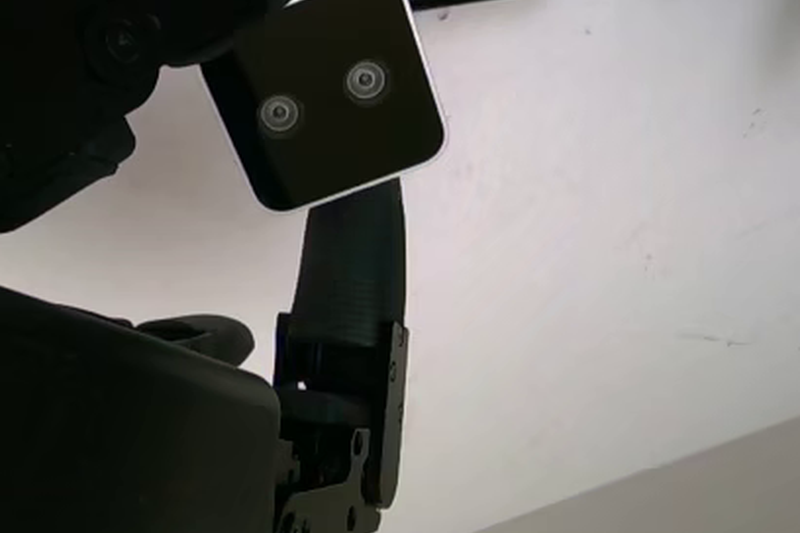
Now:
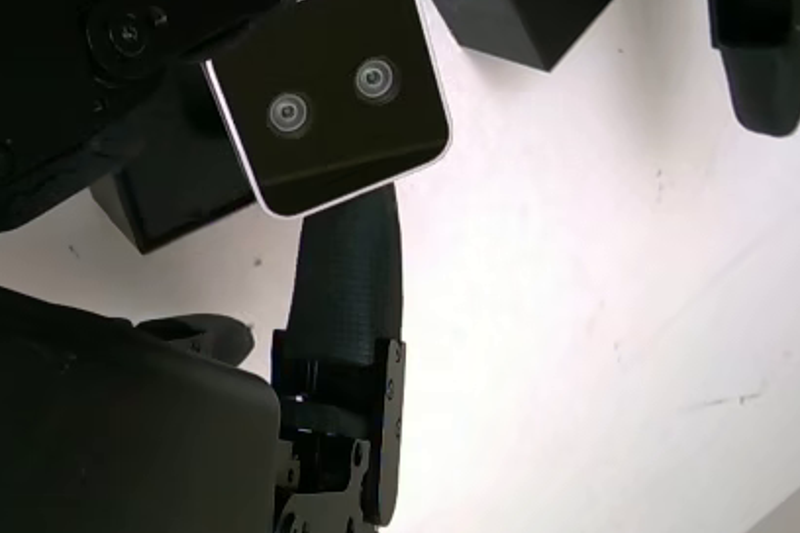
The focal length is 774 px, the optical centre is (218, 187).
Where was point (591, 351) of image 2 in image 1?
[629, 253]
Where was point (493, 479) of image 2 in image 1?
[503, 335]
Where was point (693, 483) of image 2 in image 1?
[656, 400]
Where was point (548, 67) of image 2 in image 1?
out of view
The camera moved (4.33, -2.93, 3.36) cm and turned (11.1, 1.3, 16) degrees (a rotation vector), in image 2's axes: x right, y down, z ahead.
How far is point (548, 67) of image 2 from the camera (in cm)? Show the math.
In image 1: out of view, so can't triangulate
Estimated depth ≈ 23.8 cm
